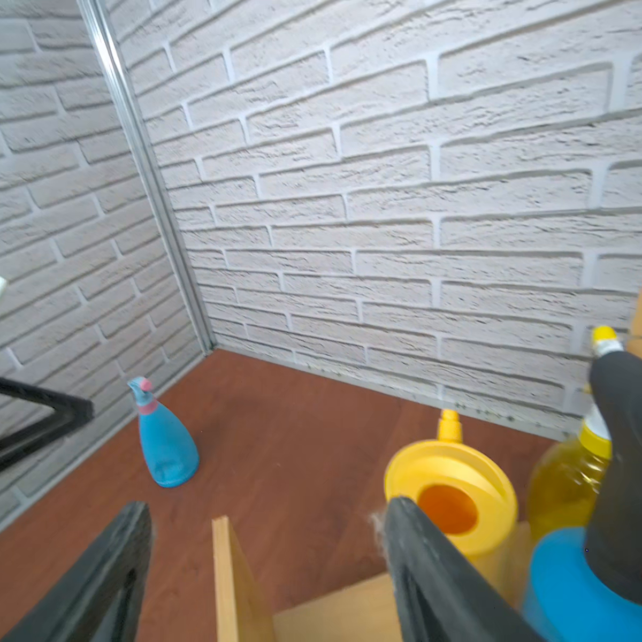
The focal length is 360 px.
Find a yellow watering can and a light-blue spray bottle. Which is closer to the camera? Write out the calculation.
Yellow watering can: at (461, 489), depth ~ 29.1 cm
Light-blue spray bottle: at (166, 440), depth ~ 58.8 cm
Comparison: 29.1 < 58.8
Answer: yellow watering can
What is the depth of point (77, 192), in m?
0.728
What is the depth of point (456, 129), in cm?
45.6
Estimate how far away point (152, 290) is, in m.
0.888
